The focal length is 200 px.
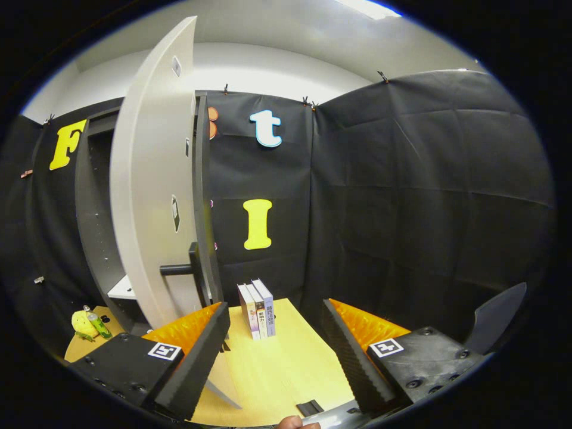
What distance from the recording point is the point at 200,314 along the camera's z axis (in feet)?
0.370

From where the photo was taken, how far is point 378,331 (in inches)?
3.36

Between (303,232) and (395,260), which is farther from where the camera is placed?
(303,232)

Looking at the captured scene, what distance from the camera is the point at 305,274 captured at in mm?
1213

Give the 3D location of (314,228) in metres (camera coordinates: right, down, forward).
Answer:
(0.173, 0.095, 1.155)

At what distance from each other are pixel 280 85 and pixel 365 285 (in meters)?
1.448

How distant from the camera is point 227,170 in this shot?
3.102ft

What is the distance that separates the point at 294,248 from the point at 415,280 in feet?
2.342

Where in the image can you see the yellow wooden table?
[278, 369]

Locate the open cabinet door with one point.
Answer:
(152,196)

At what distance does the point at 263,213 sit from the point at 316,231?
346 millimetres

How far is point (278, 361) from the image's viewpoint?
0.513 meters

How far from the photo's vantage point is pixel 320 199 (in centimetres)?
112.7

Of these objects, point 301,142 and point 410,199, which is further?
point 301,142

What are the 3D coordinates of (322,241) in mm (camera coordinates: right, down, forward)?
(217, 177, 1127)

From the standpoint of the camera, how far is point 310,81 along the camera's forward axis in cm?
109.2

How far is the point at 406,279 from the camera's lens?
67.8cm

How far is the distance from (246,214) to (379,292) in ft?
2.686

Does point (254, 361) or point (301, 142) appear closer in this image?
point (254, 361)
